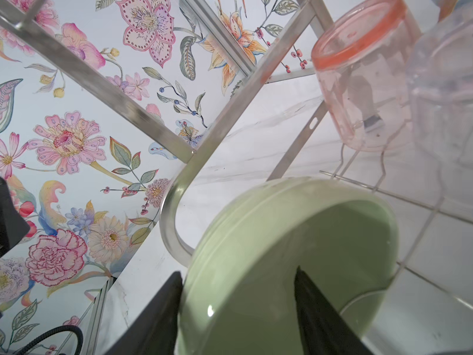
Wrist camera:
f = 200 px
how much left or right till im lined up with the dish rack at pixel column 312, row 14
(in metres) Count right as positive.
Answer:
+0.068
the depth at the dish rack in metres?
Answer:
0.171
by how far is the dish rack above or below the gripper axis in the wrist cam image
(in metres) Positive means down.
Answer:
-0.121
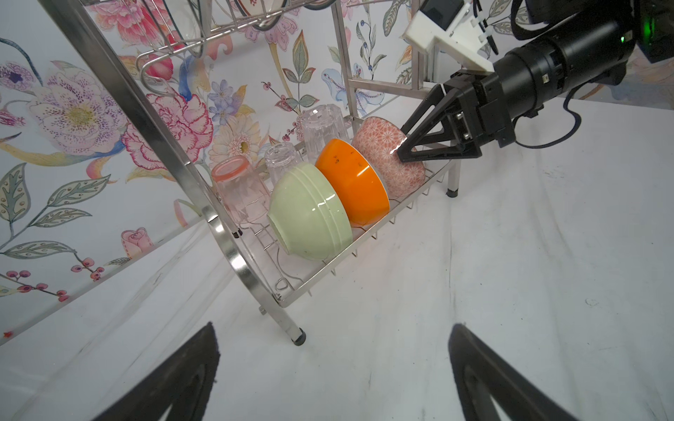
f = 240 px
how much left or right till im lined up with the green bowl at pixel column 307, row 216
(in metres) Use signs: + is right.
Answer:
-0.024
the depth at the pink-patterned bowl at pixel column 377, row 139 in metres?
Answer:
0.286
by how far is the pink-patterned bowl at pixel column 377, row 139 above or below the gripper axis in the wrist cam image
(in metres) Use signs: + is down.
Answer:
-0.025
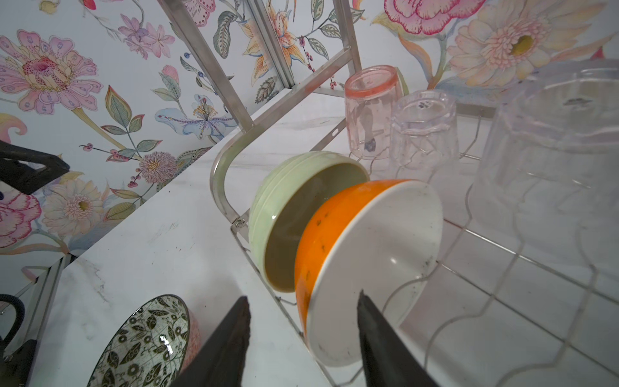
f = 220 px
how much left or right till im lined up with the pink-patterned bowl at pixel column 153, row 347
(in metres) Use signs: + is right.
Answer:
-0.174
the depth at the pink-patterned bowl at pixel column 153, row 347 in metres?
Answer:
0.259
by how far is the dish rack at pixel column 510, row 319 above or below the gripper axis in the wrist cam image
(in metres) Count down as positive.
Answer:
+0.079
